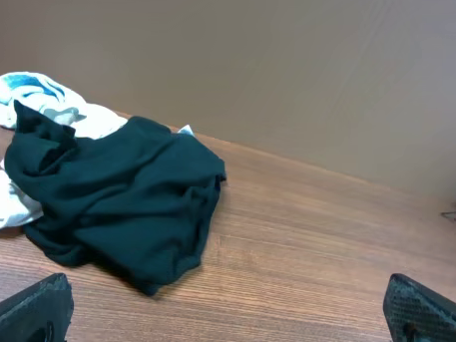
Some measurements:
**is the black cloth near column 125, row 185 more right than the gripper fingers
Return a boolean.**
False

